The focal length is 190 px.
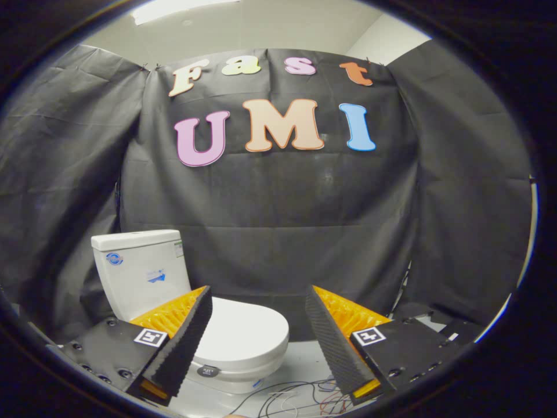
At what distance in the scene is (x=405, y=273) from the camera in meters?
0.779

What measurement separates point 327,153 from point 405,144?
1.520 ft

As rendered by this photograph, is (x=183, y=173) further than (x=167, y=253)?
Yes

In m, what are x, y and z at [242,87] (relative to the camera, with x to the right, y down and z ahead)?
(-0.163, -0.705, 0.761)

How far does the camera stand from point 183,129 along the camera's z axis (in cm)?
80.6

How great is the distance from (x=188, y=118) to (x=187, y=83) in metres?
0.303

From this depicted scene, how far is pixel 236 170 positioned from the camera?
806 mm

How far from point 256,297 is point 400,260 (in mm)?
745

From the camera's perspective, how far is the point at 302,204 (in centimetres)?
80.4

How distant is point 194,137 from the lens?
0.808 meters

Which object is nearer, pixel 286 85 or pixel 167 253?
pixel 167 253

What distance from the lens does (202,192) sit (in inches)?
32.35

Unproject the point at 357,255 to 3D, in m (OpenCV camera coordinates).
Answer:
(0.363, 0.236, 0.794)

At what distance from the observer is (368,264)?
78.5cm

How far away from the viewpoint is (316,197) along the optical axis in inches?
31.51

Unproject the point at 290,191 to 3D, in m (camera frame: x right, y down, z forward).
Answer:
(0.051, -0.086, 0.802)

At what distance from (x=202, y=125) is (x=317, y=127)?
1.803ft

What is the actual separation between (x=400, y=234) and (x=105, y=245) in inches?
45.25

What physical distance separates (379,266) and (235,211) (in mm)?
739

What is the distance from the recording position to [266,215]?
0.811m

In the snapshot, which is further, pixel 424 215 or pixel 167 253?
pixel 424 215
